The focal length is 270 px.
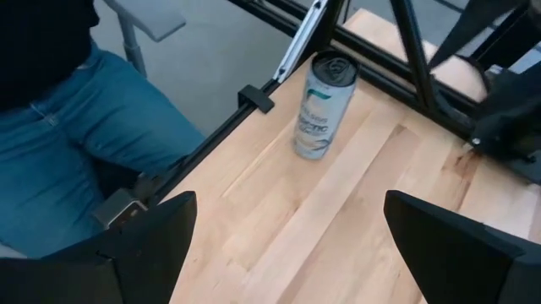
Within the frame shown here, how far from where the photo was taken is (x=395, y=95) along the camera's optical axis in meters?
0.475

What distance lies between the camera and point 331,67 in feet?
0.944

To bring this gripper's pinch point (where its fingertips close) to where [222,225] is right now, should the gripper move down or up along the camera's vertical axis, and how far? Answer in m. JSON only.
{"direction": "down", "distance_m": 0.075}

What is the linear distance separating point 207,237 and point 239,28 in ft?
5.543

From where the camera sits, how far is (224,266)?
13.11 inches

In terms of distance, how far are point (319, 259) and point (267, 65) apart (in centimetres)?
144.6

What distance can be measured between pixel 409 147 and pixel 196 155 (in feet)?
1.092

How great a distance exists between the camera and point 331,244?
1.168 ft

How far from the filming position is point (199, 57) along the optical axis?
1618 millimetres

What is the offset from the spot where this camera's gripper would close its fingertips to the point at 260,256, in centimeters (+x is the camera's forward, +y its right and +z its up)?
(23.3, -2.0, -11.0)

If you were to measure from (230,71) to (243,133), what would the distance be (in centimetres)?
126.2

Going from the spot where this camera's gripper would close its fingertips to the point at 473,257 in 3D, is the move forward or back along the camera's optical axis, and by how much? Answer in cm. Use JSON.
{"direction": "back", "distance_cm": 4.2}

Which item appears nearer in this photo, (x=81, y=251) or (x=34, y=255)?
(x=81, y=251)

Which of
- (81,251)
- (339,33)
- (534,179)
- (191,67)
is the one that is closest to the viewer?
(81,251)

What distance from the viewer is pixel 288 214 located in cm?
37.0

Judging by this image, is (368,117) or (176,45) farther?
(176,45)

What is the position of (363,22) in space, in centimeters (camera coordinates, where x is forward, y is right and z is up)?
(55.9, 19.5, 27.2)

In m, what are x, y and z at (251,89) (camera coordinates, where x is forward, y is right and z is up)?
(0.454, -0.028, 0.107)

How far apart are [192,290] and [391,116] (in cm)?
40.0

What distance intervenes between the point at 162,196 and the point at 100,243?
318 mm

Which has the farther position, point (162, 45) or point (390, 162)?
point (162, 45)

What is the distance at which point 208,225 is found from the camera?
0.354m

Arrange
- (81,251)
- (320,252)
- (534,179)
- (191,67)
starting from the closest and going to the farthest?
1. (81,251)
2. (320,252)
3. (534,179)
4. (191,67)

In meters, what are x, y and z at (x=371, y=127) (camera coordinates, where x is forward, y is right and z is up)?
(0.447, 0.169, 0.044)

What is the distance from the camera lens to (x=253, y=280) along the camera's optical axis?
0.329 meters

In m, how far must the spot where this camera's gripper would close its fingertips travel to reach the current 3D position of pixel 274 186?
0.279

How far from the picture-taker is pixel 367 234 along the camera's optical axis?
1.202ft
